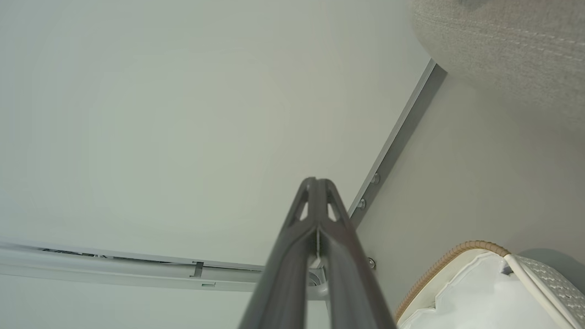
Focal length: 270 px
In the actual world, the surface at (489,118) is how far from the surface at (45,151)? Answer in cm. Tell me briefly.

Measured in 3D, the distance from the surface at (489,118) to the surface at (45,151) is 95.5 centimetres.

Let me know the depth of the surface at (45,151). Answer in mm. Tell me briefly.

The range from the camera to the surface at (45,151) is 606 millimetres.

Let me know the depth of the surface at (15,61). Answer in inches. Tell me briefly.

The distance from the camera to the surface at (15,61) is 19.9 inches.

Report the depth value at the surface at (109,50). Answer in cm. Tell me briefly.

In camera coordinates, the surface at (109,50) has a depth of 52.8 centimetres.

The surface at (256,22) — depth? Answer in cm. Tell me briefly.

The surface at (256,22) is at a depth of 54.4 centimetres.

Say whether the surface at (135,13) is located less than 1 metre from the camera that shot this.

Yes

